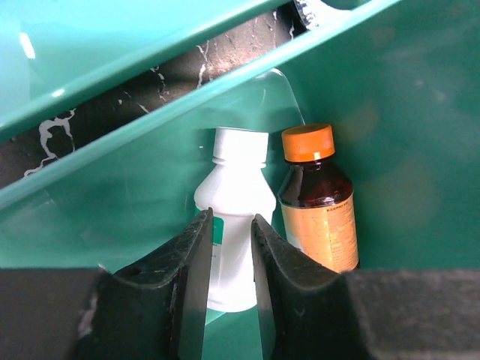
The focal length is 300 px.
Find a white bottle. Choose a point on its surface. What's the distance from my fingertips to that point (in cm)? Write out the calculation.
Where the fingertips would meet: pixel (231, 219), depth ≈ 14.9 cm
White bottle: pixel (235, 190), depth ≈ 15.3 cm
Forward = object depth − fingertip depth = 15.3 − 14.9 = 0.4 cm
Right of the fingertips ≈ 0.2 cm
Down from the fingertips ≈ -1.4 cm
Total distance = √(forward² + right² + down²) = √(0.4² + 0.2² + (-1.4)²) = 1.5 cm
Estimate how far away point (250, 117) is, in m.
0.183
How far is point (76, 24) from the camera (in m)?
0.149
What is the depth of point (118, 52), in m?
0.157
